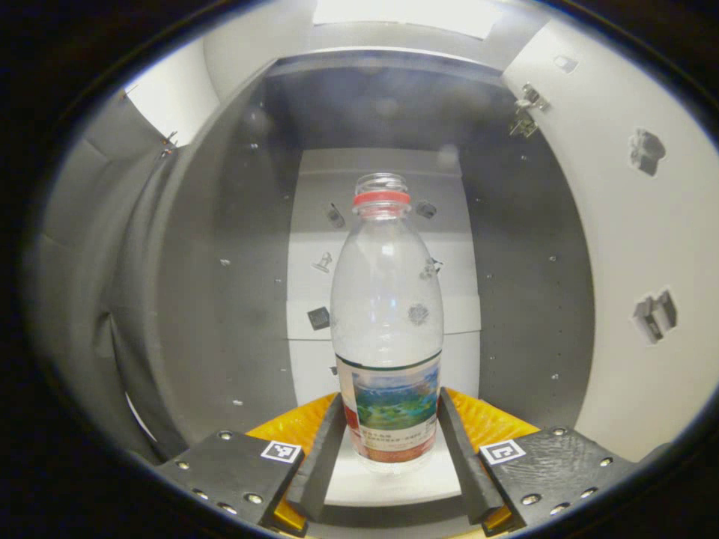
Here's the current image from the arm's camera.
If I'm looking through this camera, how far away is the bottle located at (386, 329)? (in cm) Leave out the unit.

10.3

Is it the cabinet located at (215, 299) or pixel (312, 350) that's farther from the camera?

pixel (312, 350)

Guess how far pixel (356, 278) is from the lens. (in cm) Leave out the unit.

11.1

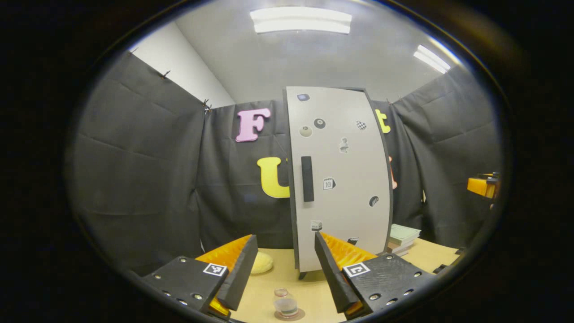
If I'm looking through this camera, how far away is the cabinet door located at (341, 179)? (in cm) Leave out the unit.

50.5

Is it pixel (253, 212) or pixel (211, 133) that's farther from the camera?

pixel (211, 133)

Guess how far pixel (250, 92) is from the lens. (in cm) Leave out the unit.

242.5

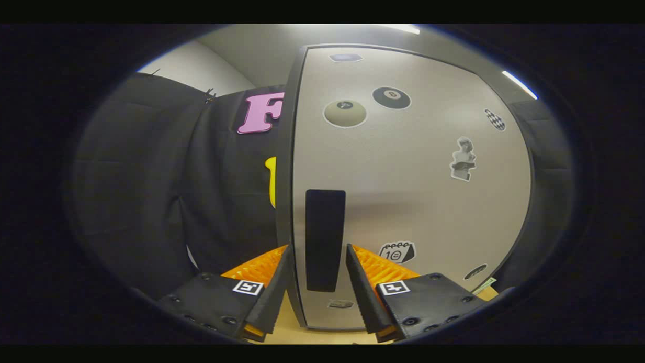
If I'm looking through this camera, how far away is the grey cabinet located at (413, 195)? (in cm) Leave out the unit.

15.5

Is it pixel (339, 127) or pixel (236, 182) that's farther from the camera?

pixel (236, 182)

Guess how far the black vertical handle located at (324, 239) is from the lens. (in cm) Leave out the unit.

16.6

